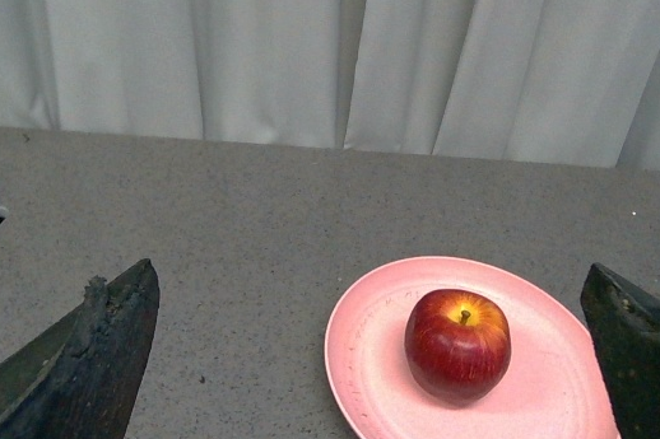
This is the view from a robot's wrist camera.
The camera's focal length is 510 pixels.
Toward the apple, the plate seen at (x=542, y=429) must move in the image in this vertical direction: up.
To sit at the horizontal centre of the frame, the plate seen at (x=542, y=429) should move left.
